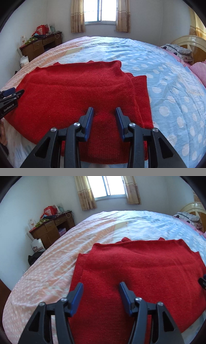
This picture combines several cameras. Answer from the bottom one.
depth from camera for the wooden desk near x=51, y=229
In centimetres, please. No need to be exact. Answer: The camera is 125 centimetres from the wooden desk near x=51, y=229.
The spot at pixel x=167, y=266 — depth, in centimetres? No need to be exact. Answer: Its depth is about 12 centimetres.
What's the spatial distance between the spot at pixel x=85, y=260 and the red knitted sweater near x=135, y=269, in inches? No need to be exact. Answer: Around 4 inches, point to point.
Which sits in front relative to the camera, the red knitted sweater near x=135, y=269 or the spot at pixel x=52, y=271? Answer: The closer one is the red knitted sweater near x=135, y=269.
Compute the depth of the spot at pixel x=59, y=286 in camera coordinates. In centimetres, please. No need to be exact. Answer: Approximately 16 centimetres.
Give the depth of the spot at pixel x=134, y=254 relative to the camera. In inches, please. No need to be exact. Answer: I'd say 7 inches.
